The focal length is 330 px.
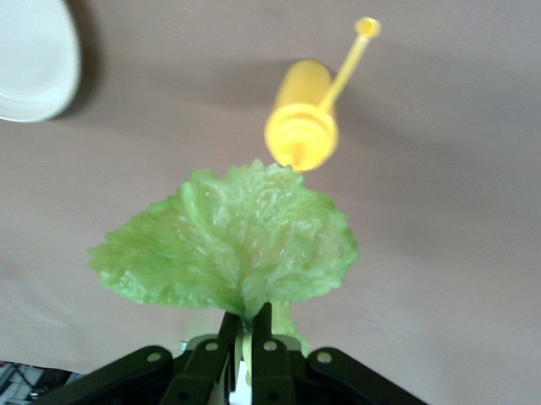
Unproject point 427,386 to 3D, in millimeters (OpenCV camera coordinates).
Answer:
(316, 372, 661)

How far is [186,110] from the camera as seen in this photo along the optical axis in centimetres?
36.4

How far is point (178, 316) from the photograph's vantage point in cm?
60.8

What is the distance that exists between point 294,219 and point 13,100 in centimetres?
39.9

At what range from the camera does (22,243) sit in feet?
1.743

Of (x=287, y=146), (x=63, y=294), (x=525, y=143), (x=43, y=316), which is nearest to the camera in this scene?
(x=287, y=146)

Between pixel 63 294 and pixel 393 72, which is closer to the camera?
pixel 393 72

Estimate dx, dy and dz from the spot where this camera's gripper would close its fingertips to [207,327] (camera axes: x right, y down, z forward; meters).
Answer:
(-0.113, 0.176, 0.456)

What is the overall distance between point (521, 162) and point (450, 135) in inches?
3.47

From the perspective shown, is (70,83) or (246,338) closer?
(246,338)

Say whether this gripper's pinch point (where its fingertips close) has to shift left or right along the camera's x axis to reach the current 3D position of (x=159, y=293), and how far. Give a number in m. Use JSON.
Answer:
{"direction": "left", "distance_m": 0.038}

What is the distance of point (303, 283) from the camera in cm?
14.2

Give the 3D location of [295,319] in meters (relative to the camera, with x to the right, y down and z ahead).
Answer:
(0.040, 0.201, 0.569)

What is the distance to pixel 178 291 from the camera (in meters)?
0.138

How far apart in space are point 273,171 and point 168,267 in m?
0.060

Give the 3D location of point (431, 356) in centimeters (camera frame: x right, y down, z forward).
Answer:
(29.3, 28.2, 59.8)

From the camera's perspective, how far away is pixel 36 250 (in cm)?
53.8

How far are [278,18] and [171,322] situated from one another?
55.1cm

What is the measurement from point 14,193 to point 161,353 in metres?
0.493

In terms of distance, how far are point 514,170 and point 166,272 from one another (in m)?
0.393

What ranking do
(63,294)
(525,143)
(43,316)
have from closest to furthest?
1. (525,143)
2. (63,294)
3. (43,316)

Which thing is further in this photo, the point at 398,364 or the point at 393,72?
the point at 398,364

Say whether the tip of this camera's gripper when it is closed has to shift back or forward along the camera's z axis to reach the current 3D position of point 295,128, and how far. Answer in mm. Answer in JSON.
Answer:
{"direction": "forward", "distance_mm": 39}

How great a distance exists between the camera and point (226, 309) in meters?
0.138

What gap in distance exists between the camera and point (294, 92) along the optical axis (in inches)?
9.03

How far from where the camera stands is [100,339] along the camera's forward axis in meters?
0.690

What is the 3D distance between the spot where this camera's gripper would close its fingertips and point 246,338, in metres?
0.020
